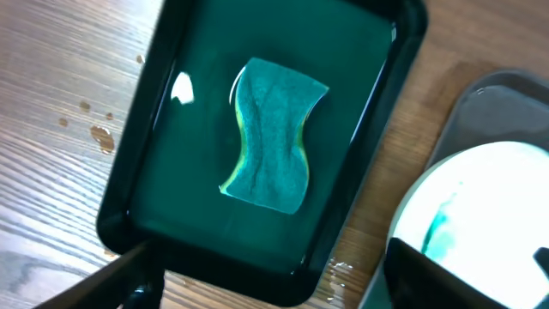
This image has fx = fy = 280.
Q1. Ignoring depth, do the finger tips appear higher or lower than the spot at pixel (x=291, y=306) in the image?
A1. In the image, the finger tips appear higher than the spot at pixel (x=291, y=306).

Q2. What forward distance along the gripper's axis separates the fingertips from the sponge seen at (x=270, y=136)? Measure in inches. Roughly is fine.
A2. I'd say 5 inches.

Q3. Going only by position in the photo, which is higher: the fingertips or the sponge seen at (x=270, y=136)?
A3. The sponge seen at (x=270, y=136) is higher in the photo.

